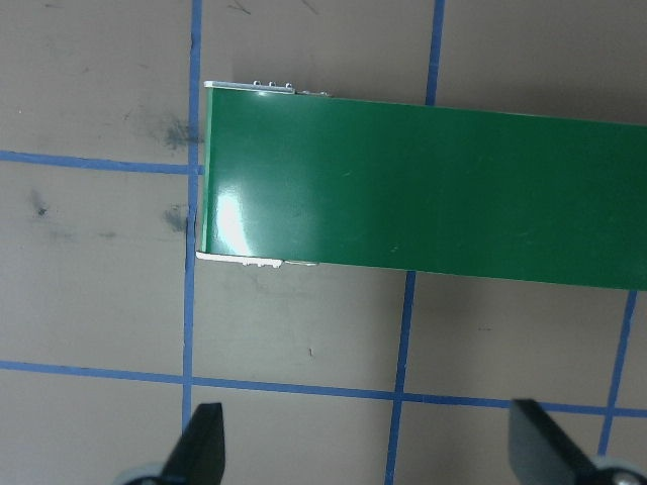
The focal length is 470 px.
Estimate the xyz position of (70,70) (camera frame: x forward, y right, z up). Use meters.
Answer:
(0.482, -0.268, 0.176)

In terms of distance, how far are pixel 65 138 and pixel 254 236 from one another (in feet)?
0.795

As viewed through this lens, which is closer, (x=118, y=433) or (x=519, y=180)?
(x=519, y=180)

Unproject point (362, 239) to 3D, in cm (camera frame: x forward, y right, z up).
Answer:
(43.1, 3.1, 0.0)

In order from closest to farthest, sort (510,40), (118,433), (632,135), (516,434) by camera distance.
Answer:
(516,434)
(632,135)
(510,40)
(118,433)

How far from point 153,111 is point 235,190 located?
0.145 m

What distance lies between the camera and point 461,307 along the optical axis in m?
0.514

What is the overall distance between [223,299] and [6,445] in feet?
1.057

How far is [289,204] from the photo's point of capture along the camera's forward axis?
1.405 feet

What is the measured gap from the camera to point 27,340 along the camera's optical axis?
529 mm

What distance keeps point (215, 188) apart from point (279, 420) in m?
0.283

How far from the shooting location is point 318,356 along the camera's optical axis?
52.5 centimetres

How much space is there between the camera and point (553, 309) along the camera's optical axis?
512 millimetres

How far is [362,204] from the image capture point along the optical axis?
1.400ft

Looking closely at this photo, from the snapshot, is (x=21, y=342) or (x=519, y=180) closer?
(x=519, y=180)

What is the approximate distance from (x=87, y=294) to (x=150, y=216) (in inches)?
4.54

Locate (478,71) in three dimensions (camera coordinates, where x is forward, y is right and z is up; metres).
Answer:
(0.476, 0.152, 0.172)

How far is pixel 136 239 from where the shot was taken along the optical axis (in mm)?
509

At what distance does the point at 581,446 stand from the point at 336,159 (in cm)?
43.7

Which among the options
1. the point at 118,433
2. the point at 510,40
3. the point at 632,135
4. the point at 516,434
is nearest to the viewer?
the point at 516,434

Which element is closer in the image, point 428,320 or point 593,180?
point 593,180

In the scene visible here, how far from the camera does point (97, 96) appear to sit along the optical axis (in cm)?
48.6

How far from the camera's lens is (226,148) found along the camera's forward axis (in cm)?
42.2
